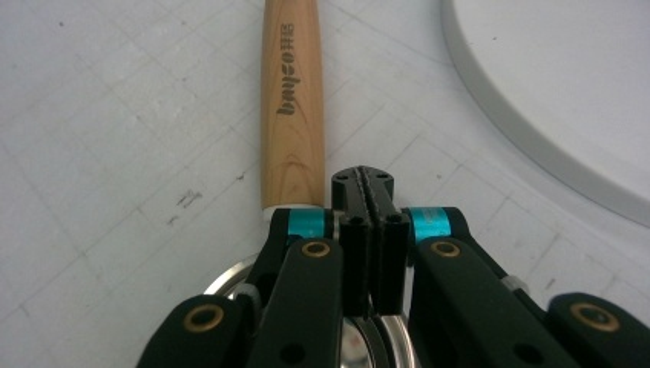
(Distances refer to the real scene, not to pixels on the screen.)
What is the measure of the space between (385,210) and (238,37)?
0.122 meters

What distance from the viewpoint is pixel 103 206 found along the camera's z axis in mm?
125

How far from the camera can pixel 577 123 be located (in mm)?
115

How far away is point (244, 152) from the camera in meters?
0.131

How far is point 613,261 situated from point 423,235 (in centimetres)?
7.8

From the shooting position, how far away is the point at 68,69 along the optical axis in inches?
6.09

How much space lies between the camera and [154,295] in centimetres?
11.1

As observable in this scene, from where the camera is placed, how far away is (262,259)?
0.237 ft

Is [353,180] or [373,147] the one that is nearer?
[353,180]

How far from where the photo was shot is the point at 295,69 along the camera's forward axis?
0.387 feet

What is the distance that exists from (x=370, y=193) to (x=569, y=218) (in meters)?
0.078

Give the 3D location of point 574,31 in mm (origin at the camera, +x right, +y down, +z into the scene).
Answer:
(99, -60, 131)

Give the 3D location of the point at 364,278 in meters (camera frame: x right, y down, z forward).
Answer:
(0.009, 0.022, 0.076)

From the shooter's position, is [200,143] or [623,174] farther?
[200,143]

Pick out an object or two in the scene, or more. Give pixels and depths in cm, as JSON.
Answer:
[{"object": "handle", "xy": [293, 92], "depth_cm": 11.5}]

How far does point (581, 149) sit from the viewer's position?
111 millimetres

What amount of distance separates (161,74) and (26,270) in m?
0.092

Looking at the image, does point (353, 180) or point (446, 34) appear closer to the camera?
point (353, 180)
